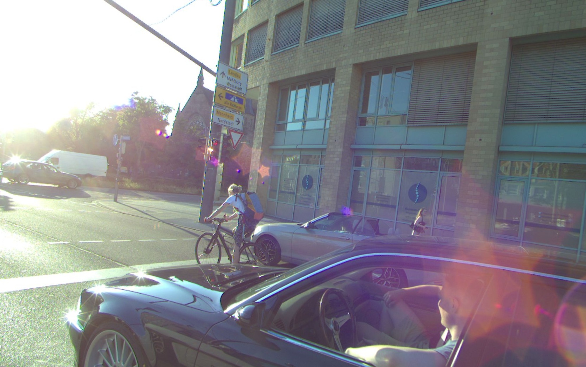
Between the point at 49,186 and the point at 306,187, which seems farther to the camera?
the point at 49,186

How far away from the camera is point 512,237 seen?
11.0 m

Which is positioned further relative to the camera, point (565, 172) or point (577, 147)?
point (565, 172)

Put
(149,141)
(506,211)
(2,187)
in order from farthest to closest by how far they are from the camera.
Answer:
(149,141) → (2,187) → (506,211)

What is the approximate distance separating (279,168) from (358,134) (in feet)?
16.5

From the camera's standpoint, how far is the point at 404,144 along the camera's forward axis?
528 inches

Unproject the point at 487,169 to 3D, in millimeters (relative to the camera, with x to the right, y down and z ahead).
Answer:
(6062, -430, 10886)

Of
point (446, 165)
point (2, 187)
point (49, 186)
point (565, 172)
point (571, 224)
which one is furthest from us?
point (49, 186)

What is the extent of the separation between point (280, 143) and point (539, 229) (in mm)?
11820

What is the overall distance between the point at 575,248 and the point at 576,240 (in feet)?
0.83

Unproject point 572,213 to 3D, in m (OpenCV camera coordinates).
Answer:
(8.20, 0.84, 10.24)

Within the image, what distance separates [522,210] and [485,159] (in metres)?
1.91

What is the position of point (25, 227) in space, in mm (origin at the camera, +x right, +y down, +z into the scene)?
(-6266, 999, 7991)

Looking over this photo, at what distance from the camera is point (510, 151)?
36.0 feet

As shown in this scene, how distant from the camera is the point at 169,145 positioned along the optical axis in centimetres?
6202

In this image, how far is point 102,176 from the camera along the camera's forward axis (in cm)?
3611

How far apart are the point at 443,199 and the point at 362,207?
3278 millimetres

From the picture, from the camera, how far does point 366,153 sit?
47.6ft

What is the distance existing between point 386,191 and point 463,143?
3206 millimetres

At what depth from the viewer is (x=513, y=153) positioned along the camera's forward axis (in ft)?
36.6

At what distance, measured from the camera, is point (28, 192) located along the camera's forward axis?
16.9m

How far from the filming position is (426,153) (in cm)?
1286

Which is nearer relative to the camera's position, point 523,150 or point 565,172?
point 523,150
